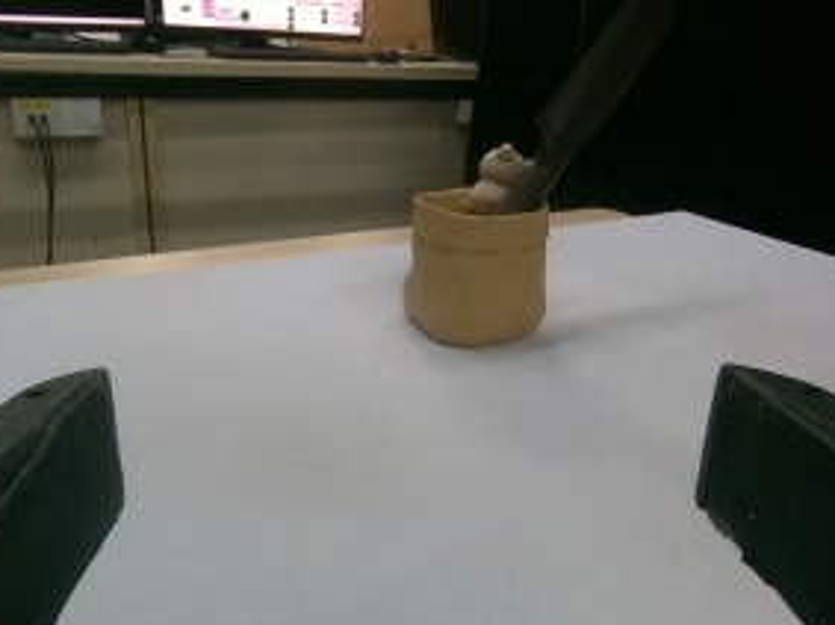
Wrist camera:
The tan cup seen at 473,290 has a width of 0.075 m.
